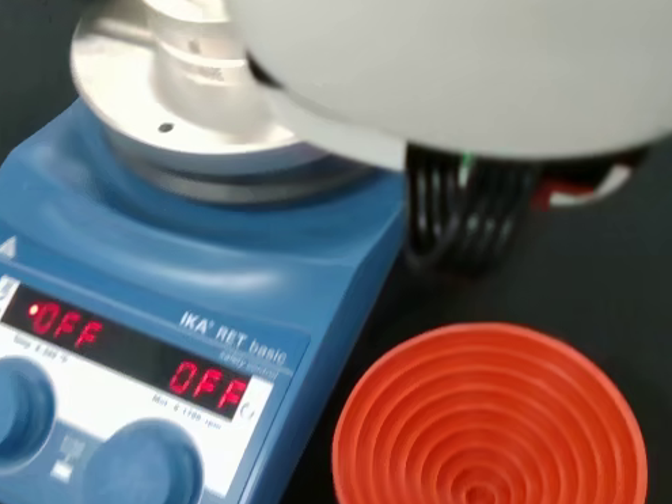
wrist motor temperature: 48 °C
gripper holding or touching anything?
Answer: Nothing that I can see
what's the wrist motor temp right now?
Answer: The wrist motor is at 48 °C.
how far away is the black strip at x=129, y=345 from the camera in this shot
In mm, please.
Answer: 302 millimeters
What's the distance from my viewpoint to pixel x=91, y=99, in mm?
Answer: 320 millimeters
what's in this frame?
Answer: A blue lab hotplate stirrer with a metal piece on top sits on a dark surface beside a round orange-red ribbed object, with a blurry white shape across the top.
Give me the range from the camera to pixel x=103, y=482. In mm, please.
Answer: 271 millimeters
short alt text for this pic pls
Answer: Wrist-cam view of a lab bench
